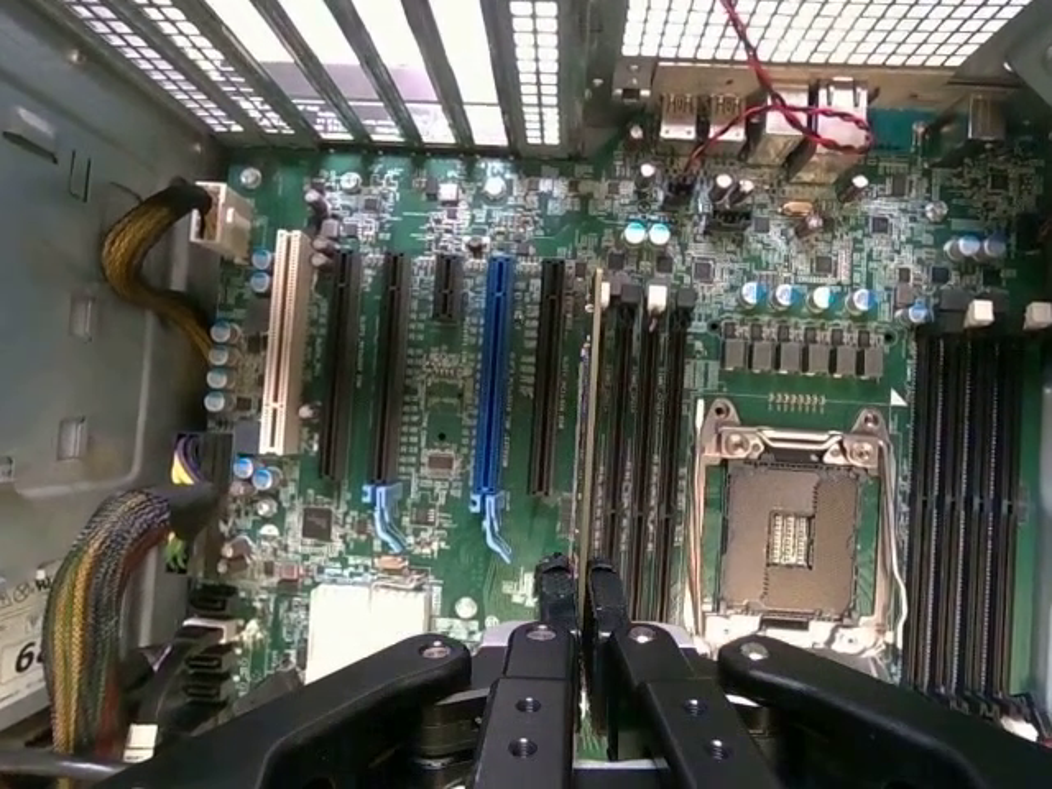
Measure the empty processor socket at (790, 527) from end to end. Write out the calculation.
True size ≈ 5.5 cm
Edge pixels: (784, 613), (795, 467)
Size in the image = √((795 − 784)² + (613 − 467)²) = 146 px
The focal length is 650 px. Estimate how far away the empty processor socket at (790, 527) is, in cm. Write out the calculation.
Distance from the camera = focal length × true size ÷ size in the image = 650 × 5.5 ÷ 146 = 24.5 cm
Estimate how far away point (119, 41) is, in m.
0.190
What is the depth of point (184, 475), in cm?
22.0
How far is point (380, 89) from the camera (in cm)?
21.2
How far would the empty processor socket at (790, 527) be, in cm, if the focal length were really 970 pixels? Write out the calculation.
Distance from the camera = focal length × true size ÷ size in the image = 970 × 5.5 ÷ 146 = 36.5 cm
